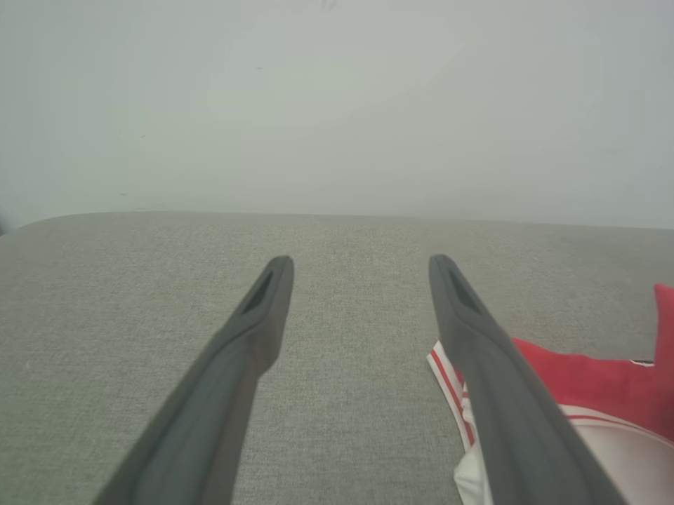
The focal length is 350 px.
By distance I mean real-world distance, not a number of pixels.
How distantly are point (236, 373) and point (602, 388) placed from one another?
27.2cm

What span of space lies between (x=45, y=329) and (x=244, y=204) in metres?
0.436

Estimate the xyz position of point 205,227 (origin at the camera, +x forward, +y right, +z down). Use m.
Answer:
(0.439, -0.161, -0.031)

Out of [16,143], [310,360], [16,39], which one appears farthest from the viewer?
[16,143]

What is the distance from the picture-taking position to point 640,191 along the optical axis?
637 mm

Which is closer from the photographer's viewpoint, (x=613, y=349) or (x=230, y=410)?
(x=230, y=410)

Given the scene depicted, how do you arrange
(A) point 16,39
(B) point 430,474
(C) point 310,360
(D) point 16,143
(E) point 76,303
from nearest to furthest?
(B) point 430,474, (C) point 310,360, (E) point 76,303, (A) point 16,39, (D) point 16,143

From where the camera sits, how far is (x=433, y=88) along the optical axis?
55.6cm

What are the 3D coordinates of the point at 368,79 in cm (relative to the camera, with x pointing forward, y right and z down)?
(55.4, 5.1, -28.7)

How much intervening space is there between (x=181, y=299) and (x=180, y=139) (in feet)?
1.370

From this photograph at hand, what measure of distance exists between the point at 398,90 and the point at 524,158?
0.903 ft

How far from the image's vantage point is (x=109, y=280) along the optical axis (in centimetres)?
34.2

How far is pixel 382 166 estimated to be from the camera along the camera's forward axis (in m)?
0.635

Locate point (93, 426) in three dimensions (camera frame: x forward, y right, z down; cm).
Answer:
(22.0, -14.7, 10.6)

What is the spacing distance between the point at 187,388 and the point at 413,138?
0.609 m

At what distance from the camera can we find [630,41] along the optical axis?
496 millimetres

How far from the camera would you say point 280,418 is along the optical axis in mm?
226

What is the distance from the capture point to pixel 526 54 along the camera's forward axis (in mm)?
519

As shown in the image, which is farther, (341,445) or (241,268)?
(241,268)

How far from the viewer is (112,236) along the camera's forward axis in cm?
41.9

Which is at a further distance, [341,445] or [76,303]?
[76,303]

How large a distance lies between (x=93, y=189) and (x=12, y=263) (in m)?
0.368

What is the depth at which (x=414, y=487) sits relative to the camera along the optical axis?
192 millimetres
